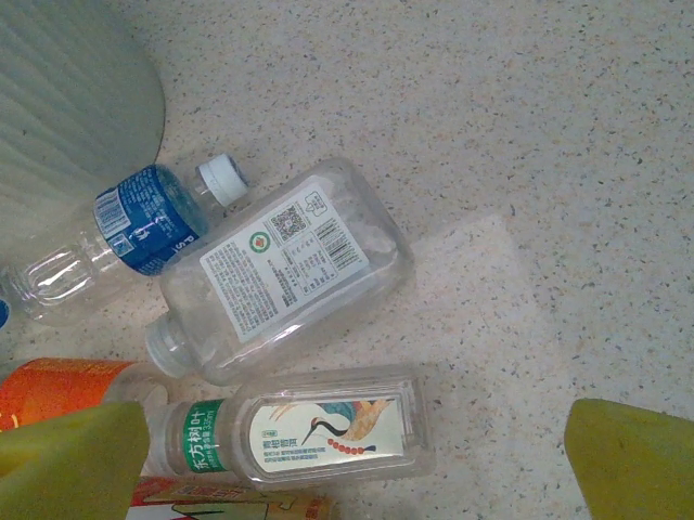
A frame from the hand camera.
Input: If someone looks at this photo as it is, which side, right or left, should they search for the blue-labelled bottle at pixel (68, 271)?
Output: left
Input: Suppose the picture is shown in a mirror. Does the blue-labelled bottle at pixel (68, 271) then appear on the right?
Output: yes
